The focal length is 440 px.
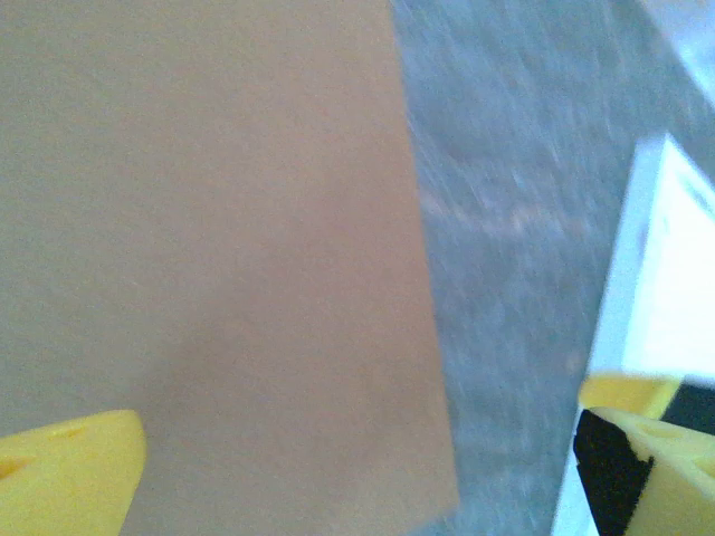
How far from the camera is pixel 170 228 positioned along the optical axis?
0.187m

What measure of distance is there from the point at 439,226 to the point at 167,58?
6.51 inches

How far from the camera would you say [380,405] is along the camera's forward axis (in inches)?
9.13

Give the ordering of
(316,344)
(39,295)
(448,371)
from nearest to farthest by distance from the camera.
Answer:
(39,295)
(316,344)
(448,371)

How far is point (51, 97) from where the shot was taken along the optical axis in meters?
0.169

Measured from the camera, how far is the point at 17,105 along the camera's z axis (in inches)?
6.44

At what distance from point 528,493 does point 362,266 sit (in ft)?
0.626

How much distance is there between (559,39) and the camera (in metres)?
0.336

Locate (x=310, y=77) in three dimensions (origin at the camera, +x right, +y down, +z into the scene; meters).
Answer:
(-0.022, -0.099, 0.226)

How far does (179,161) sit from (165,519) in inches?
5.93

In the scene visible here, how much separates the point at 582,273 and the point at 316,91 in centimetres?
23.7

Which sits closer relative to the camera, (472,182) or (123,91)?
(123,91)

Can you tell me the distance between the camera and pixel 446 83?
0.899 feet

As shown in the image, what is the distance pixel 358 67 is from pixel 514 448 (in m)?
0.251

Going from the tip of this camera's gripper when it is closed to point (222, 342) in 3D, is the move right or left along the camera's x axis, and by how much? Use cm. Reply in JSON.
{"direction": "left", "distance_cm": 5.9}

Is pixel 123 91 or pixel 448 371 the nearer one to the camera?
pixel 123 91

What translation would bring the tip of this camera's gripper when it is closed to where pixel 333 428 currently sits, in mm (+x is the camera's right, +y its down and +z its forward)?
(-10, 44, 124)

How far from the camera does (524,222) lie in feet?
0.987

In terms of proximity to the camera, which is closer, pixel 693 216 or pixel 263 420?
pixel 263 420

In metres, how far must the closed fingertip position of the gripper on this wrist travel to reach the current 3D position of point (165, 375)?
0.119

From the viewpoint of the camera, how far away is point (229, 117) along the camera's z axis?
0.203 meters

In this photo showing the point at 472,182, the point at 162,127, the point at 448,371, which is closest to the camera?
the point at 162,127

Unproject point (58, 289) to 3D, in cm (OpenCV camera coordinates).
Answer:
(-11.2, 0.8, 16.6)

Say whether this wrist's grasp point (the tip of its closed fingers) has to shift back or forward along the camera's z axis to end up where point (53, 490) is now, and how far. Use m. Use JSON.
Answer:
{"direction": "back", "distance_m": 0.024}

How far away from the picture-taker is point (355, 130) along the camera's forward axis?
0.238m

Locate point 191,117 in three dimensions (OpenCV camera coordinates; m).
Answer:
(-0.071, -0.067, 0.195)

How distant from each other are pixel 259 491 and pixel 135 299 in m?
0.102
